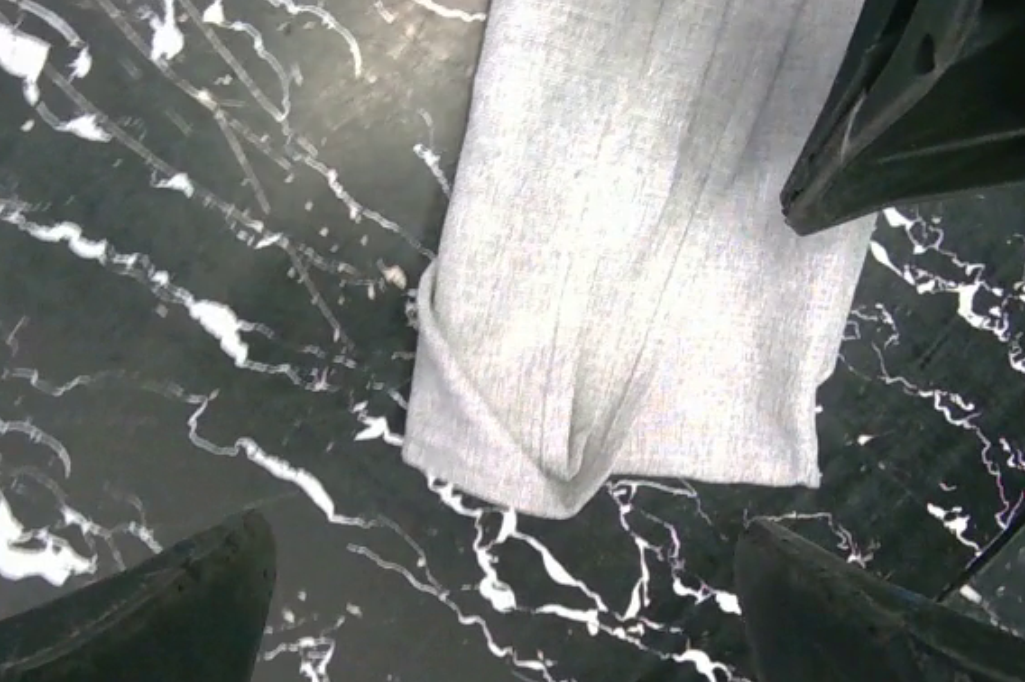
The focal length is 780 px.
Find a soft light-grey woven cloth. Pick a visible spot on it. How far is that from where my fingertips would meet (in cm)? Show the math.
Where the fingertips would meet: at (502, 526), depth ≈ 14.9 cm
Soft light-grey woven cloth: at (632, 309), depth ≈ 31.2 cm
Ahead = object depth - fingertip depth = 31.2 - 14.9 = 16.3 cm
Right of the fingertips ≈ 4.9 cm
Down from the fingertips ≈ -6.7 cm
Straight-line distance = √(ahead² + right² + down²) = √(16.3² + 4.9² + (-6.7)²) = 18.3 cm
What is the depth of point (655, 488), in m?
0.345
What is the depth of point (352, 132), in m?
0.280
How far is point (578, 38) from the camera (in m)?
0.264
